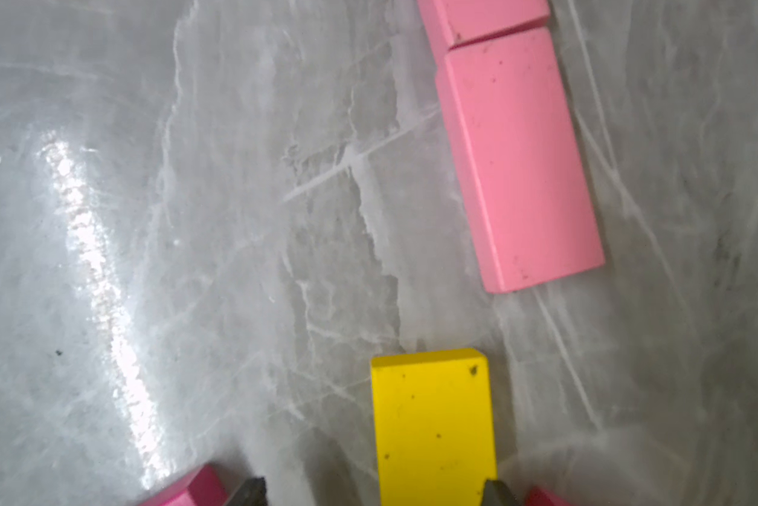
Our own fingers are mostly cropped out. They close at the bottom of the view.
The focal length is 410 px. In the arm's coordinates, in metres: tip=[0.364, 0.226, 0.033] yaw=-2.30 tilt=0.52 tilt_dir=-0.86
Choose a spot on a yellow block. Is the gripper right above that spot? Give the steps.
Yellow block: pixel (432, 444)
Spot straight below the gripper: (374, 489)
Error right in the image: about 0.015 m
Error up in the image: about 0.011 m
Image right, in the arm's axes = (cos(yaw), sin(yaw)) = (cos(-2.30), sin(-2.30)) = (-0.666, -0.746)
Image up, in the arm's axes = (-sin(yaw), cos(yaw)) = (0.746, -0.666)
Move = error right * image right + error up * image up = 0.015 * (-0.666, -0.746) + 0.011 * (0.746, -0.666) = (-0.002, -0.019) m
New position = tip + move = (0.364, 0.226) + (-0.002, -0.019) = (0.362, 0.207) m
Length of the move = sqrt((-0.002)^2 + (-0.019)^2) = 0.019 m
Lined up (within 0.02 m)? 0.019 < 0.02, so yes
